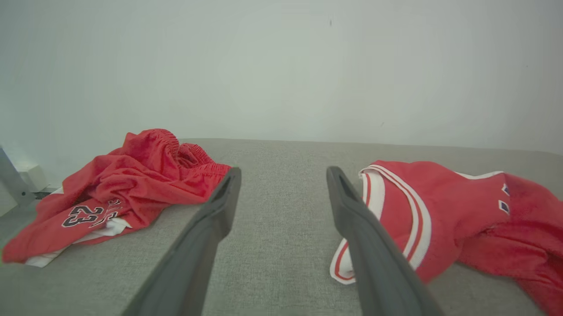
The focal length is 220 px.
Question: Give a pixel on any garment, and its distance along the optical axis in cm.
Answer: <440, 211>, 20.3 cm

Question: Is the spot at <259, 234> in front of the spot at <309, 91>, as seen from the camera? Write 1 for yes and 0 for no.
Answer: 1

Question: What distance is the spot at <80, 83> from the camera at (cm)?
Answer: 56.4

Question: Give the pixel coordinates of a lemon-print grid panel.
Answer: no lemon-print grid panel in this image

